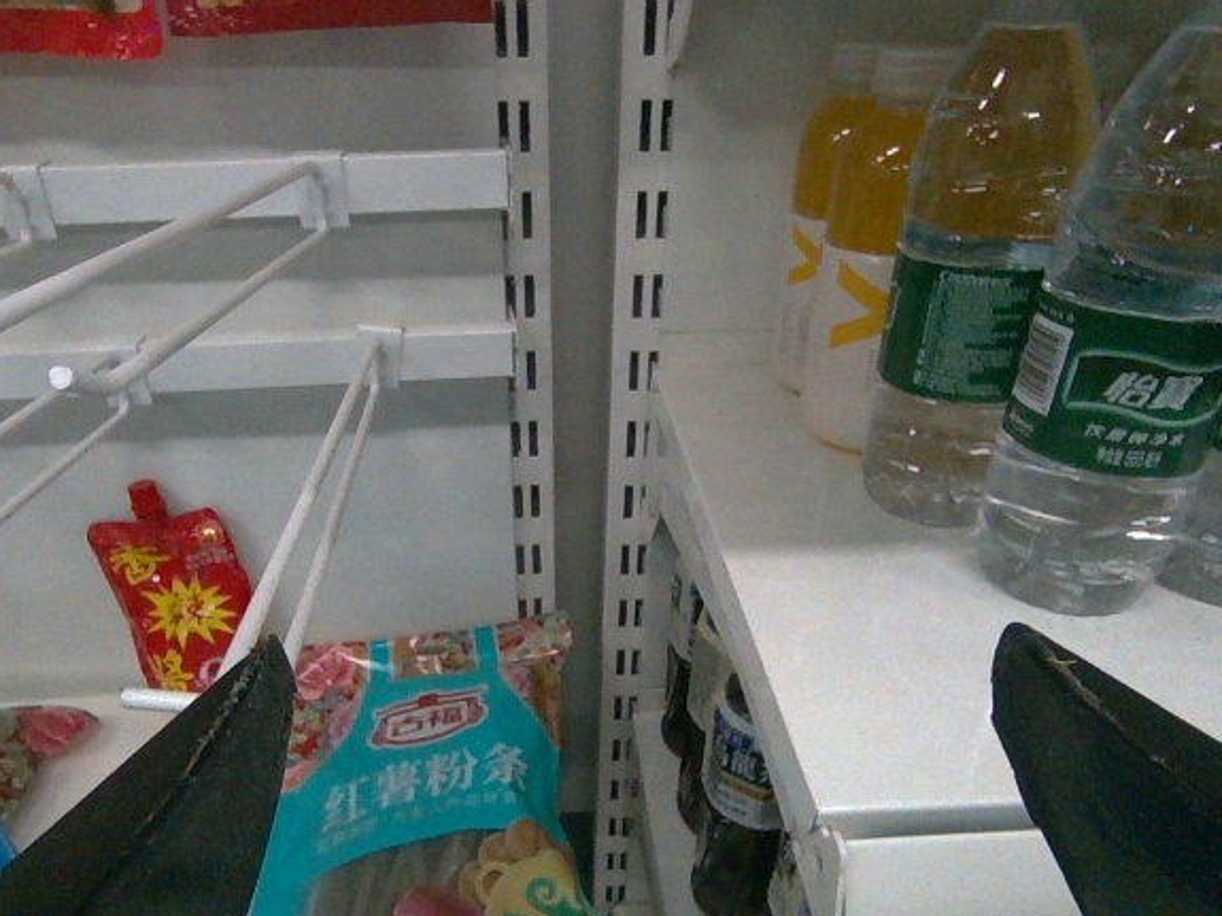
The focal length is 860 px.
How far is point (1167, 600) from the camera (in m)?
0.33
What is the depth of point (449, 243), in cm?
48.6
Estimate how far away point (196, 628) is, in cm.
57.4
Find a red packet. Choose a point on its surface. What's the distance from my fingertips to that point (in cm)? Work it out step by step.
Where the fingertips would meet: pixel (637, 683), depth ≈ 10.0 cm
Red packet: pixel (175, 574), depth ≈ 56.2 cm
Ahead = object depth - fingertip depth = 56.2 - 10.0 = 46.2 cm
Right of the fingertips ≈ -26.5 cm
Down from the fingertips ≈ 3.3 cm
Straight-line distance = √(ahead² + right² + down²) = √(46.2² + (-26.5)² + 3.3²) = 53.4 cm
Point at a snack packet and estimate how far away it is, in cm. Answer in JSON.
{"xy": [421, 863], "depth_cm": 44.7}
